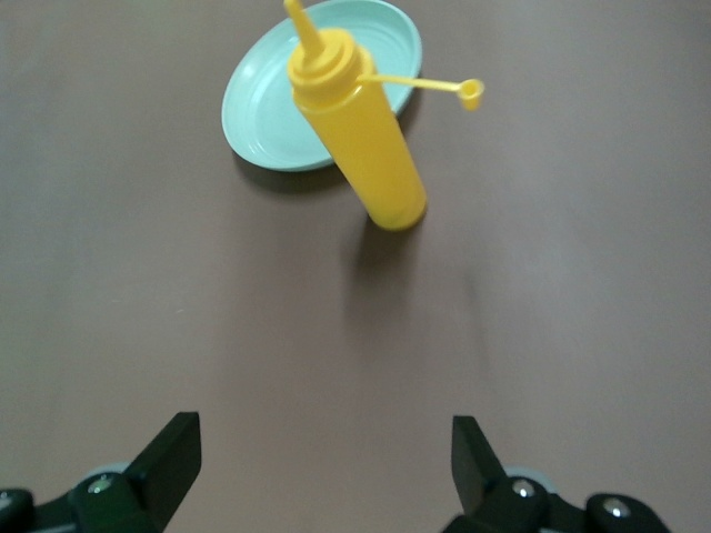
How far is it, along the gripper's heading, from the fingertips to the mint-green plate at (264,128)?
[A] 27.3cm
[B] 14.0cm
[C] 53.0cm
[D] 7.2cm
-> [A] 27.3cm
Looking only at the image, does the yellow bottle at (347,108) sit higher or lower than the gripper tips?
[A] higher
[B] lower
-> [A] higher
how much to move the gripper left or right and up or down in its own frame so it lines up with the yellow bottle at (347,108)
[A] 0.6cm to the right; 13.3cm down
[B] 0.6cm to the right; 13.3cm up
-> [B] 0.6cm to the right; 13.3cm up
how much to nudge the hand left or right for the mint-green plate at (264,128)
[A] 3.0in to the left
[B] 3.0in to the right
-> [A] 3.0in to the left
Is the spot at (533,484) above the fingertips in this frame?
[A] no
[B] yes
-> [A] no
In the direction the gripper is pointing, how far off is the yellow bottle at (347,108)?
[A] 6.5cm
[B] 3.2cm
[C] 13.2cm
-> [A] 6.5cm
